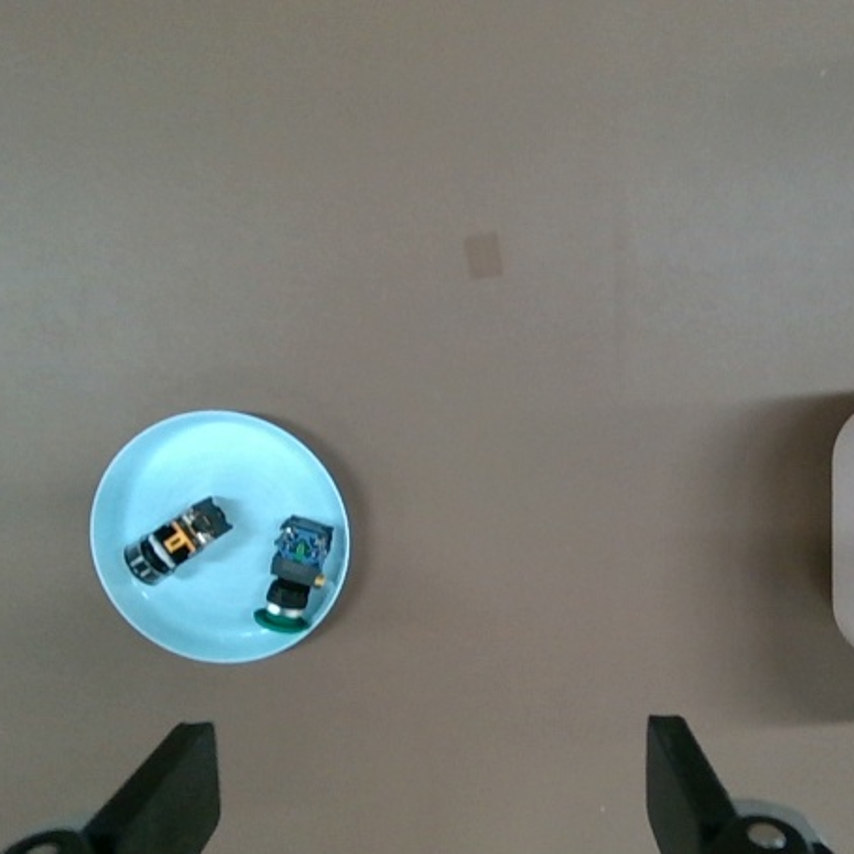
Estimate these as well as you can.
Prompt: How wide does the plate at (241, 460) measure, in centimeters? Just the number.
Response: 18.4

